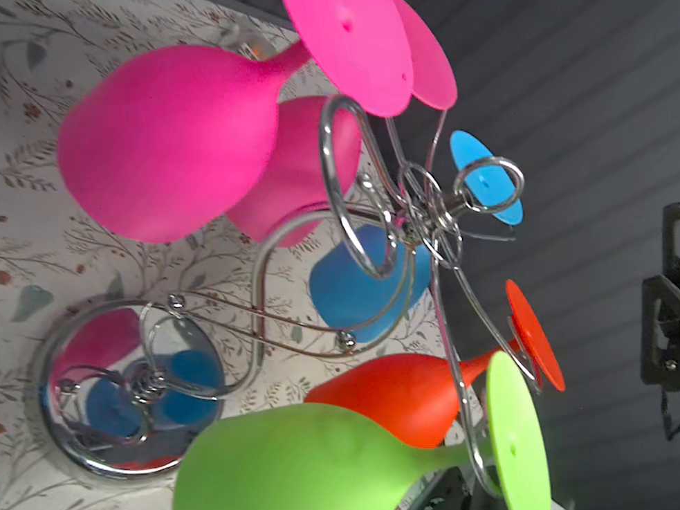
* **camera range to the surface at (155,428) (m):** 0.418
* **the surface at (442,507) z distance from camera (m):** 0.576
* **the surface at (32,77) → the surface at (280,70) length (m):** 0.380
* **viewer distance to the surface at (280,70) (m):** 0.220
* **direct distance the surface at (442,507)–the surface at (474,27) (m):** 0.710
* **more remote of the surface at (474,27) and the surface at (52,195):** surface at (474,27)
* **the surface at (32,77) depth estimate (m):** 0.499
